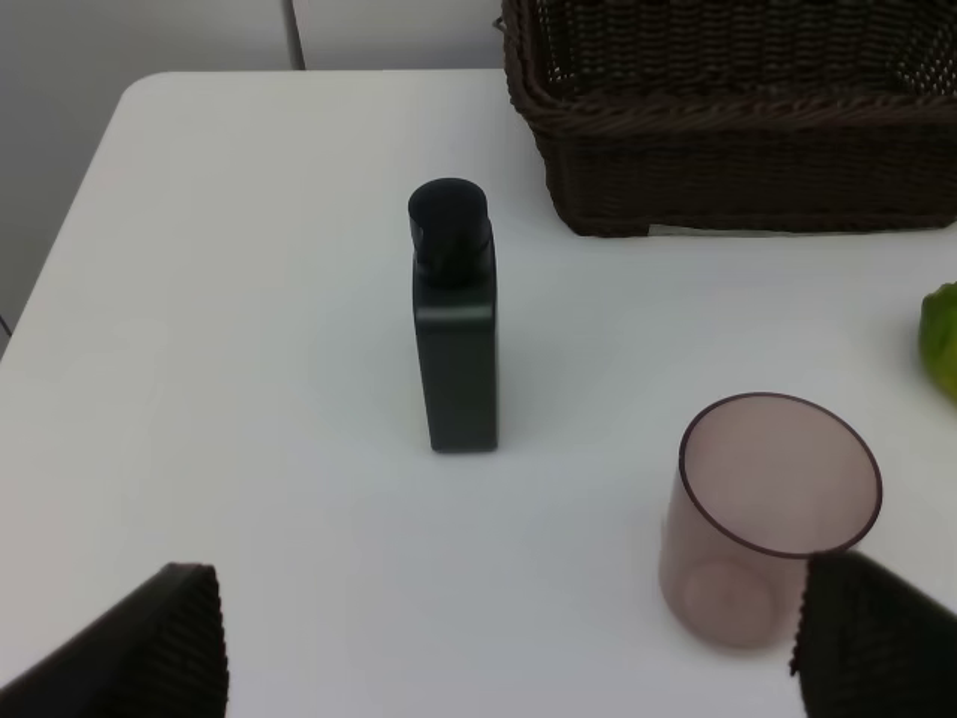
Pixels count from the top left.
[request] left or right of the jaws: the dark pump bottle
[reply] Left
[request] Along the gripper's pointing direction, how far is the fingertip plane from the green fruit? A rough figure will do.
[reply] 305 millimeters
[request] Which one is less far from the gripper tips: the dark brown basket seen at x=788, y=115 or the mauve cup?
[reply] The mauve cup
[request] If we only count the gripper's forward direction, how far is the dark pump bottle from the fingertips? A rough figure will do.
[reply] 233 millimeters
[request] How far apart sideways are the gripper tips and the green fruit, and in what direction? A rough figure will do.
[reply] Right by 214 millimeters
